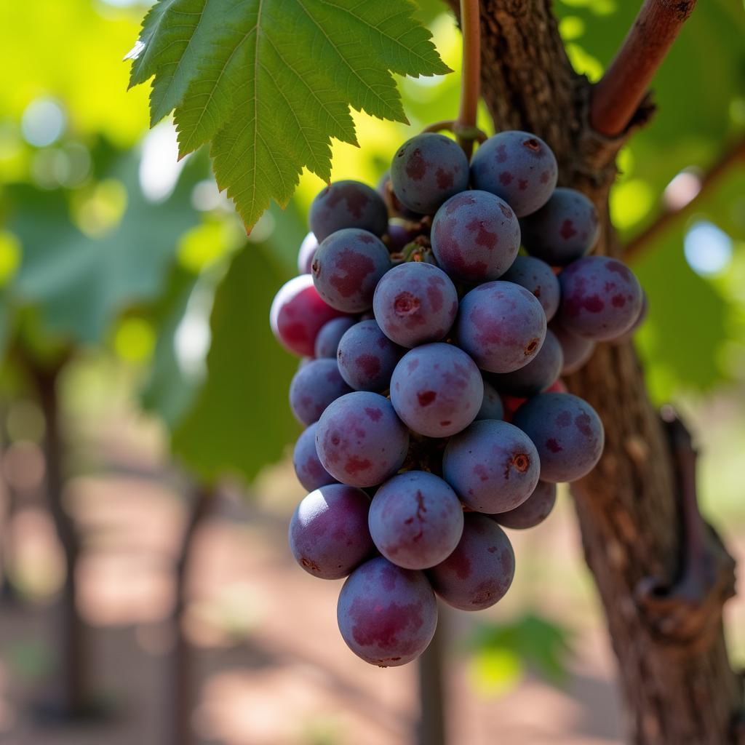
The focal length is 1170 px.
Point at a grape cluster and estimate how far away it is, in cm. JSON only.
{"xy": [442, 377], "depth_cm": 20.5}
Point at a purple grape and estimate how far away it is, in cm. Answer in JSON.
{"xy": [386, 613], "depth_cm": 20.4}
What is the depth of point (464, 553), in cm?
21.3
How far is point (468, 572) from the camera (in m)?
0.212
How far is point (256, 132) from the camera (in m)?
0.228
